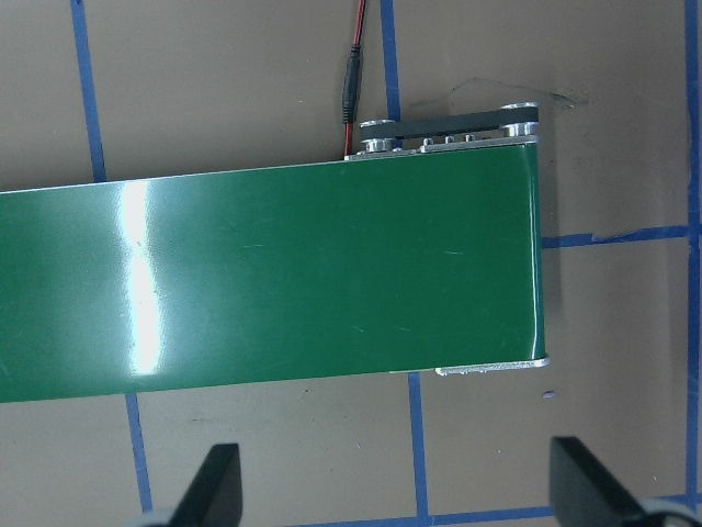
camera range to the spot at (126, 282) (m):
0.365
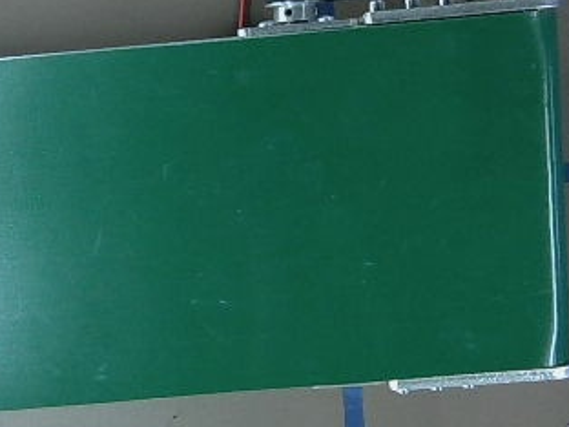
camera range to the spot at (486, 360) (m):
0.368
